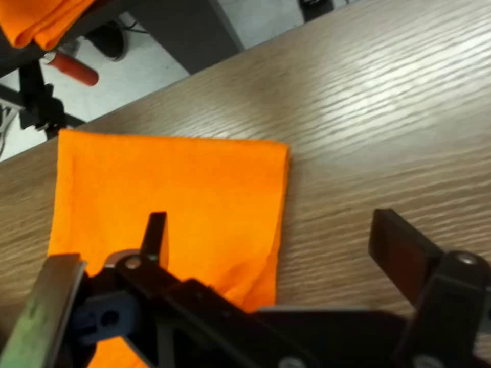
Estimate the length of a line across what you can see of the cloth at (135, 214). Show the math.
Physical span ≈ 14.5 cm
Endpoints: (55, 207), (280, 228)
Span in pixels = √((280 - 55)² + (228 - 207)²) = 226 px
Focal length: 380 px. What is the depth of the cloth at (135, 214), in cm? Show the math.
Distance = focal length · physical span / span in pixels = 380 · 14.5 / 226 = 24.4 cm
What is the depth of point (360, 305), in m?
0.20
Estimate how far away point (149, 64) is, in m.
1.02
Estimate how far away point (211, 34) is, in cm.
49.2
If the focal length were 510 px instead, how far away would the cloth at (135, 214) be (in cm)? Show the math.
Distance = focal length · physical span / span in pixels = 510 · 14.5 / 226 = 32.7 cm
